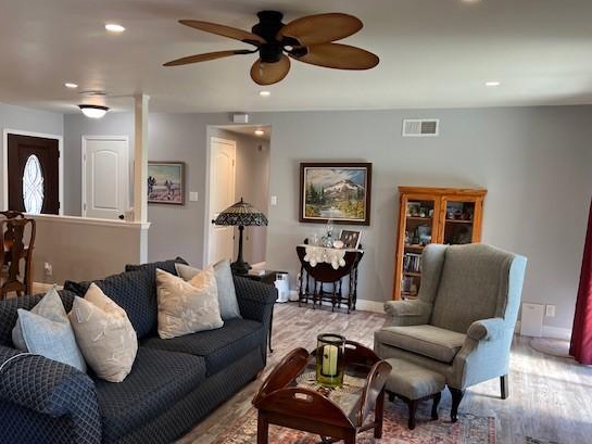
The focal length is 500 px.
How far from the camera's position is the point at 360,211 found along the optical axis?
5.86m

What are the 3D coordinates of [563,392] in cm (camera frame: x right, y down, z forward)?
(194, 124, 370)

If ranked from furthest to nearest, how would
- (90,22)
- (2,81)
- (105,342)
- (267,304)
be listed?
(2,81)
(267,304)
(90,22)
(105,342)

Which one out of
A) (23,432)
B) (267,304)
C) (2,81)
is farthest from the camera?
(2,81)

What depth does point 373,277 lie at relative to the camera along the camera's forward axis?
5874 mm

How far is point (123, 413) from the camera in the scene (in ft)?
6.95

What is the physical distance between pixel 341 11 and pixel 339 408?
1.98m

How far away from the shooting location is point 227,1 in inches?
102

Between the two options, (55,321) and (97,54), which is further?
(97,54)

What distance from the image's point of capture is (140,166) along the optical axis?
544 centimetres

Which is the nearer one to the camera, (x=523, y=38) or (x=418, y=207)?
(x=523, y=38)

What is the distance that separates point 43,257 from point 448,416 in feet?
16.7

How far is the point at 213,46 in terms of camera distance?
340 centimetres

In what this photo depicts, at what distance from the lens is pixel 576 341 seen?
14.7 ft

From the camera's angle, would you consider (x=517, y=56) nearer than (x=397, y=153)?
Yes

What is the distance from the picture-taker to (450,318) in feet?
12.0

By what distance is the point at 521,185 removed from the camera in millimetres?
5289

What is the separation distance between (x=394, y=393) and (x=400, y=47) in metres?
2.16

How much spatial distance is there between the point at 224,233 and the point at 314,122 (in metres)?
2.27

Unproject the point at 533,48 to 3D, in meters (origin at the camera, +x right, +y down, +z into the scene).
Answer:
(1.47, -1.08, 3.21)

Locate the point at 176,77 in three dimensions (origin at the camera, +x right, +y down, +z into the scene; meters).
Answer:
(-1.04, -1.26, 4.39)

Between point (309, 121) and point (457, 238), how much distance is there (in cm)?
218

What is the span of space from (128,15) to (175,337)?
1.88m
